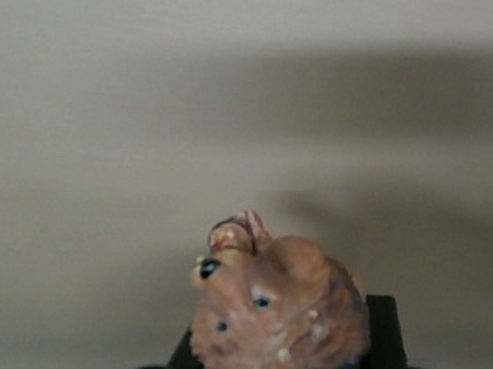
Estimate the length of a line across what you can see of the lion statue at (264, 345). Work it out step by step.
Actual size ≈ 3.3 cm
Endpoints: (189, 345), (368, 345)
Apparent size = 368 − 189 = 179 px
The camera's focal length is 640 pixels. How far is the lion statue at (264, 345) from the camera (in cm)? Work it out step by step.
Depth = focal length × actual size ÷ apparent size = 640 × 3.3 ÷ 179 = 11.8 cm
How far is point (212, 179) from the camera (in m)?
0.214
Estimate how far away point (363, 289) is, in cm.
22.1
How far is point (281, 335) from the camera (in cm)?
11.0
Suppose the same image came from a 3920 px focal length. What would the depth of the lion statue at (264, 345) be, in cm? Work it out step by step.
Depth = focal length × actual size ÷ apparent size = 3920 × 3.3 ÷ 179 = 72.3 cm
